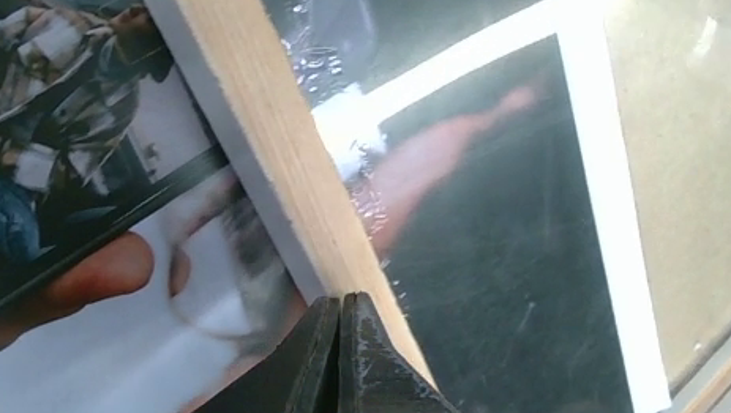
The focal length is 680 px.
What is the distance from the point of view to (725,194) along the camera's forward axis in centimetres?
27.8

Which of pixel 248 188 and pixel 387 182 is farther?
pixel 387 182

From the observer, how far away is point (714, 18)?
244 millimetres

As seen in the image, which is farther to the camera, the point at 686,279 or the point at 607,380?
the point at 686,279

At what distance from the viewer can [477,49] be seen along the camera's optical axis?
0.18m

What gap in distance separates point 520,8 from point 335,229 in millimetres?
84

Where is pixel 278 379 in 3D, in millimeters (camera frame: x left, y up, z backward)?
(12, -24, -95)

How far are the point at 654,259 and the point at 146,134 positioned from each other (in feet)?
0.66

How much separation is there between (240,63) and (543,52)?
0.324 feet

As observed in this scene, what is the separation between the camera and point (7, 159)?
0.431 ft

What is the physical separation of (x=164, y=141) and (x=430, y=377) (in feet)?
0.35

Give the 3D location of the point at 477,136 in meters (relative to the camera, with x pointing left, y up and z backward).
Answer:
(-0.032, 0.020, -0.190)

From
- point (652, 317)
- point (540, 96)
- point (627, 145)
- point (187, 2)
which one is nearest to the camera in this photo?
point (187, 2)

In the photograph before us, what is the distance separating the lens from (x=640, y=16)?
0.728ft

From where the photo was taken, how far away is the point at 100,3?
13.2 cm

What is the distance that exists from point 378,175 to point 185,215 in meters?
0.05

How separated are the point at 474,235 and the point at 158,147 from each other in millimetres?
95

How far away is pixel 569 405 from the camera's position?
24.2 centimetres

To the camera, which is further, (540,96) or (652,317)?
(652,317)

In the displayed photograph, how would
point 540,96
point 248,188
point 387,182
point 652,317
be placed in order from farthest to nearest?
point 652,317 → point 540,96 → point 387,182 → point 248,188

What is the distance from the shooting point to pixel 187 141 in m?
0.15

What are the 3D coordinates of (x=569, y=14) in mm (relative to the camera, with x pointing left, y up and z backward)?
(-60, 57, -198)

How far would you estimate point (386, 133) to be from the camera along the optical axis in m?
0.17
